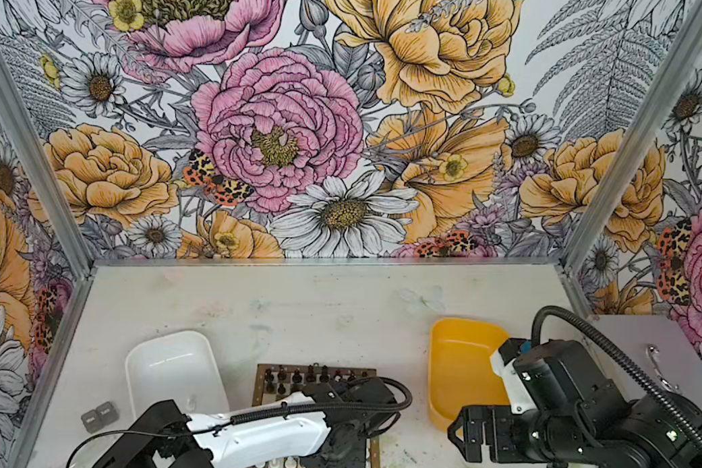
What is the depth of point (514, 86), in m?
0.966
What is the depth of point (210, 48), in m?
0.909
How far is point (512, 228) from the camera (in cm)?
122.5
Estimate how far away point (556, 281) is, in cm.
123.7
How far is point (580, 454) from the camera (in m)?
0.503
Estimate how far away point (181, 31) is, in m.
0.890
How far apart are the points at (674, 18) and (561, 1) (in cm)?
20.3
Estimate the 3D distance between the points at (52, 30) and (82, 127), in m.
0.184
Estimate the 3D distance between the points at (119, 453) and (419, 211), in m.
0.892
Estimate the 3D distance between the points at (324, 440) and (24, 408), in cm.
72.0
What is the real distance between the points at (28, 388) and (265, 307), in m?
0.517
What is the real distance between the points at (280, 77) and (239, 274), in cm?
46.9
